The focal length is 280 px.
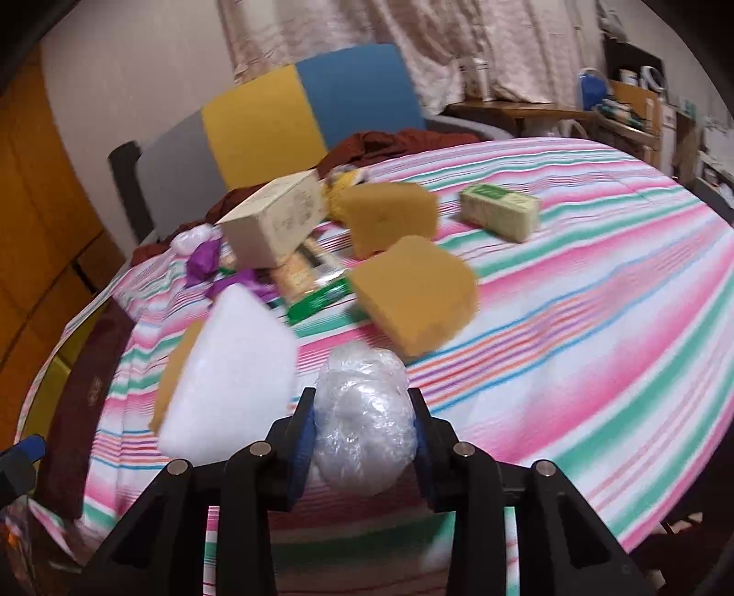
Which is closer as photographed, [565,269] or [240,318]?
[240,318]

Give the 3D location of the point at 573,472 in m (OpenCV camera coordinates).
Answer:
(0.091, 0.065, 0.081)

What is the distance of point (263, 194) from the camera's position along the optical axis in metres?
0.224

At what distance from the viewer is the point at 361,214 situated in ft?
0.692

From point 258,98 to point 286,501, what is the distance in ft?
3.609

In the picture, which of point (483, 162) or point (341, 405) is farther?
point (483, 162)

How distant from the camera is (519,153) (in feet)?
1.143

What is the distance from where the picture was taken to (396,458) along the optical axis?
86 mm

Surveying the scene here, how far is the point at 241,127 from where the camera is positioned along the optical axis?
2.458 feet

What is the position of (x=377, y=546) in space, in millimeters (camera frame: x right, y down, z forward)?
(7, 91, 87)

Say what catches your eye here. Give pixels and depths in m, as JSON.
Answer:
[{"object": "white sponge", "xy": [230, 372], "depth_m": 0.113}]

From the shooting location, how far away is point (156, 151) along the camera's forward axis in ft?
2.444

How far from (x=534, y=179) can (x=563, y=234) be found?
144 millimetres

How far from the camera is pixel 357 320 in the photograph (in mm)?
183

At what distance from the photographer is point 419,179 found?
33.9cm

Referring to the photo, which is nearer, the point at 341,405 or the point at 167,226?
the point at 341,405

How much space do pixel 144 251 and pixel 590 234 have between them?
2.754 ft

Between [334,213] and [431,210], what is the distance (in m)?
0.123
